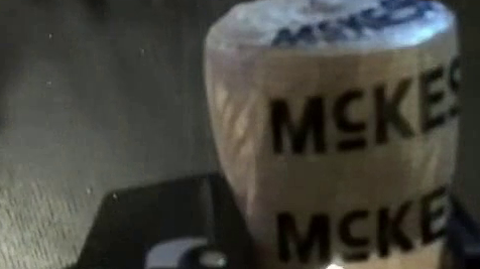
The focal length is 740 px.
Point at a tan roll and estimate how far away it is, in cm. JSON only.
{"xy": [332, 61], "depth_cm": 11.8}
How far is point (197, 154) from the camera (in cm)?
45.0
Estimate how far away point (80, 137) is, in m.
0.435
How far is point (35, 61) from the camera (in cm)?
41.8
